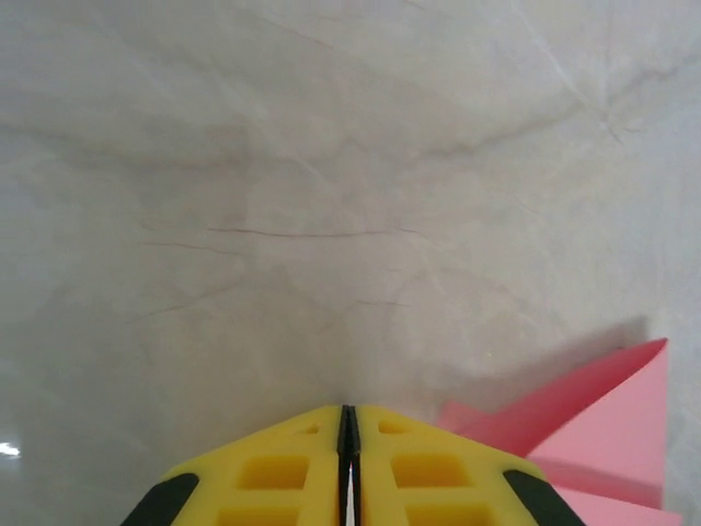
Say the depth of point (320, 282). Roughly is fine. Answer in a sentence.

Looking through the camera, point (320, 282) is about 86 mm away.

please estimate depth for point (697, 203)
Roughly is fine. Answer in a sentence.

From the viewpoint of this photo, point (697, 203) is 125 mm away.

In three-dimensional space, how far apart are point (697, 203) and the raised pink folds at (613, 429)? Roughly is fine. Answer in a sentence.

Point (697, 203) and the raised pink folds at (613, 429) are 70 mm apart.

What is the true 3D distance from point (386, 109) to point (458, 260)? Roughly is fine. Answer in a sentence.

A straight line from point (386, 109) to point (458, 260) would be 37 mm long.

